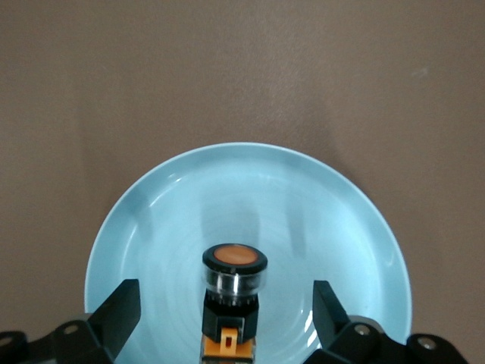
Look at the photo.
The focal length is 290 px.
[INFO] the pale blue plate near x=190, y=197 left/right from fingers (mm): left: 23
[INFO] distance, fingertips to the orange switch near x=233, y=281 (mm): 25
[INFO] the pale blue plate near x=190, y=197 distance along gripper axis (mm): 19
